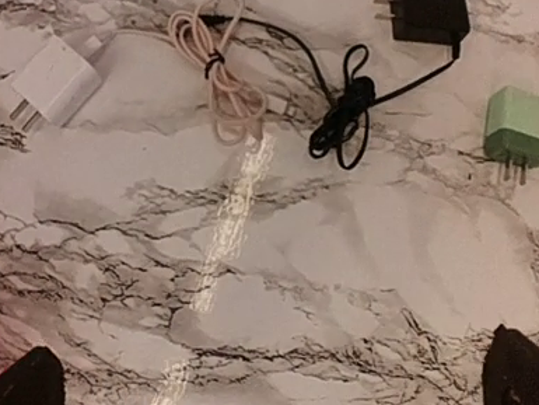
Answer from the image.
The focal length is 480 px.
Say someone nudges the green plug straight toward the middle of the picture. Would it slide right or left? left
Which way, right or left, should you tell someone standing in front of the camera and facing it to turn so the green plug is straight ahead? left
